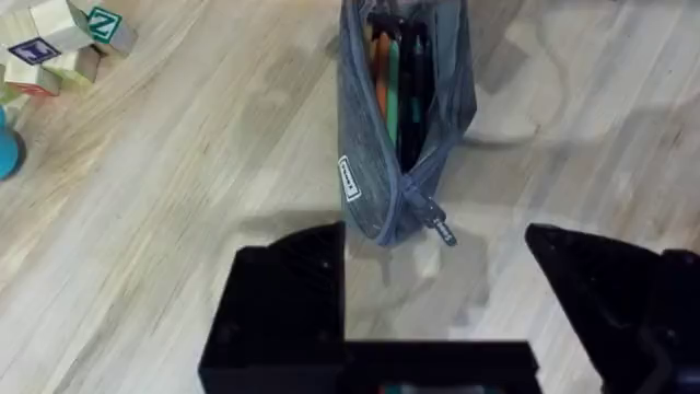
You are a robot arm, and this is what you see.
The estimated depth of point (x=254, y=74) from the camera is 39.4 cm.
The depth of point (x=336, y=153) is 38.6 cm.
In camera coordinates, point (x=518, y=190) has a depth of 38.7 cm.
The direct distance between point (x=584, y=64) and point (x=254, y=74) works out to 33.5 cm.
Measured from the camera, point (x=203, y=107) is 38.8 cm away.
